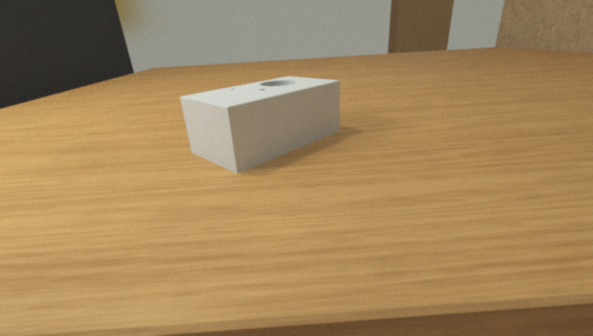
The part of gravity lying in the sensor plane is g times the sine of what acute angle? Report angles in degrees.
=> About 66°.
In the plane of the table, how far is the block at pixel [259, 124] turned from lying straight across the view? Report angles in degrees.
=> About 45°.
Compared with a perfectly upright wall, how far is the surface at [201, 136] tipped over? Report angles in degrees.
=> About 0°.
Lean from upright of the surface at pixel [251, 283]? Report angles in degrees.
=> About 90°.
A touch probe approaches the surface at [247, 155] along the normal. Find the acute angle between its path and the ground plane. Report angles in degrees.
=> About 0°.
